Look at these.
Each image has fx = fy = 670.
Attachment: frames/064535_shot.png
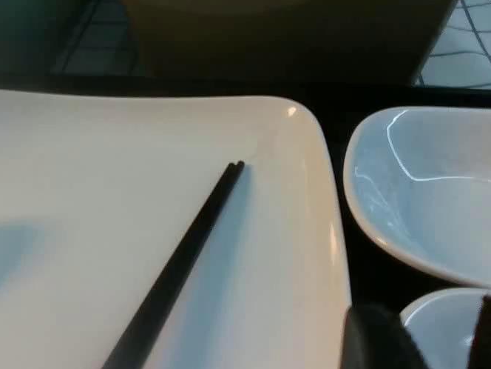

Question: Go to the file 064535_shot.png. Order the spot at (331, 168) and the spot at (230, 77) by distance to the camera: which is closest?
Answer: That's the spot at (331, 168).

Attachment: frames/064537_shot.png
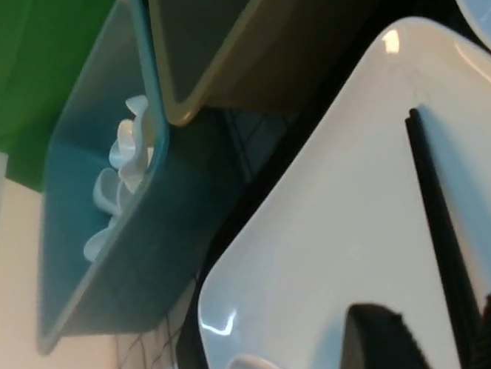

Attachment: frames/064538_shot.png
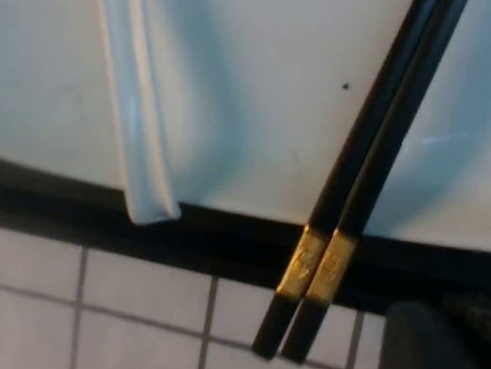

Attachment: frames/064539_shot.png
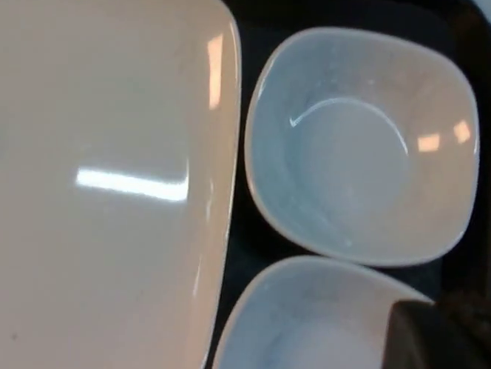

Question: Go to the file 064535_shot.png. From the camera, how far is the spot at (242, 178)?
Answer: Roughly 0.352 m.

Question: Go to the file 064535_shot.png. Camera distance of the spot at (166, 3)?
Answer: Close to 0.383 m.

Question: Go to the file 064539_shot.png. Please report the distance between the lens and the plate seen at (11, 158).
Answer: Looks like 0.359 m.

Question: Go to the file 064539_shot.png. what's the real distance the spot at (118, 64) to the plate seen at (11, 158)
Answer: 0.080 m

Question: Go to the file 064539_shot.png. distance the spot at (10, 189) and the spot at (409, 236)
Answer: 0.221 m

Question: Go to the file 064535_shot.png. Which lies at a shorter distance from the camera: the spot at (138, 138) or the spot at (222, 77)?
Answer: The spot at (138, 138), I think.

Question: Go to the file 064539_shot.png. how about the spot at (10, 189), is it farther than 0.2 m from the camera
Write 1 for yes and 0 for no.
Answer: 1

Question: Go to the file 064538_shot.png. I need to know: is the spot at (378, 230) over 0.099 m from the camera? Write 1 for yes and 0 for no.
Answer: 1

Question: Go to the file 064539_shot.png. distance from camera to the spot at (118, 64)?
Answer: 0.377 m, roughly.

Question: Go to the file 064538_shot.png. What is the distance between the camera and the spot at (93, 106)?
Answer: Estimated at 0.214 m.

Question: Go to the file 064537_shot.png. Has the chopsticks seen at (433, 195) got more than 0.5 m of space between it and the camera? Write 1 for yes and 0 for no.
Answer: 0

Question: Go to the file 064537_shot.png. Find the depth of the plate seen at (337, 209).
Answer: The depth is 0.389 m.

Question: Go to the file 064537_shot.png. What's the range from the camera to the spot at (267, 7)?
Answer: Maybe 0.368 m.

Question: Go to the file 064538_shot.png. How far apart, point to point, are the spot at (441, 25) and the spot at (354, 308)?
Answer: Best guess: 0.087 m.

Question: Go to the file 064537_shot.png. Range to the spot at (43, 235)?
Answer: I'd estimate 0.614 m.

